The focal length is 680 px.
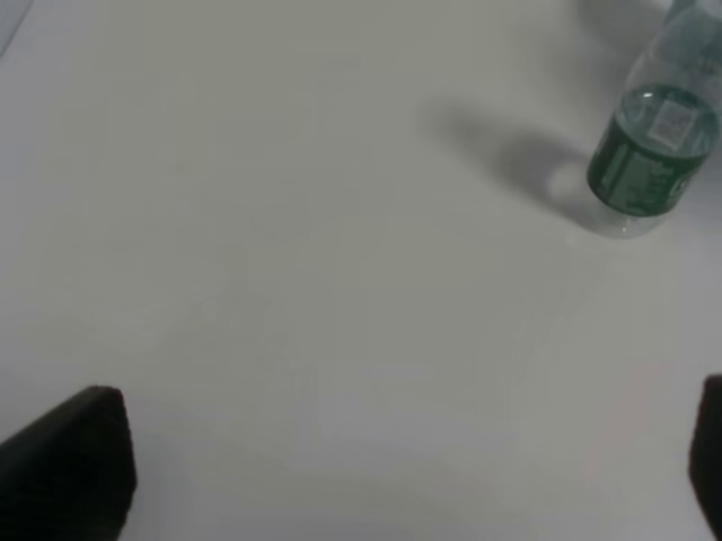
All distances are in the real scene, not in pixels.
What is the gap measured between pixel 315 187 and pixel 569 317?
6.42 inches

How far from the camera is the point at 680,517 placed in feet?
0.986

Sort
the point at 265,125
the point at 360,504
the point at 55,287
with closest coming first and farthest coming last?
the point at 360,504 → the point at 55,287 → the point at 265,125

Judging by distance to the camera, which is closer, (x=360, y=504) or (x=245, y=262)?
(x=360, y=504)

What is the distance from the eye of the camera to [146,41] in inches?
19.02

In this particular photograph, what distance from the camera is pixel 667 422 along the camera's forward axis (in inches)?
12.99

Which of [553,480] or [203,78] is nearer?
[553,480]

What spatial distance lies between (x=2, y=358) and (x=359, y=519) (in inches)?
7.08

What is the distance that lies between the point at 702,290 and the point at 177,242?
0.954 ft

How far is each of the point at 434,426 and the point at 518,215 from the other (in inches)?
5.94

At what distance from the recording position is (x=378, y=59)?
1.619 feet

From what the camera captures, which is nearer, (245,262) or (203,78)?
(245,262)

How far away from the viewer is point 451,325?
35.4 centimetres

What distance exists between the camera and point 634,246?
1.314 ft

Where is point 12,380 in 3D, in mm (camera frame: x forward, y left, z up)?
(313, 161, -48)

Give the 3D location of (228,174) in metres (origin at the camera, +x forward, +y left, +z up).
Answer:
(0.409, 0.083, 0.060)

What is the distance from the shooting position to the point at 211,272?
0.362m

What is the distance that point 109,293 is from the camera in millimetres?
348

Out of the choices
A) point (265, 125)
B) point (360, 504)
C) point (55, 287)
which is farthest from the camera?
point (265, 125)

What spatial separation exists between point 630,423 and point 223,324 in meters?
0.202

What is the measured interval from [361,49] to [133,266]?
24.3cm

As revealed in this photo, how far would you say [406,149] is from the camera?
43.6 cm

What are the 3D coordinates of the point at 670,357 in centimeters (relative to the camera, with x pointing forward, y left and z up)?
(35.4, -15.5, -4.3)
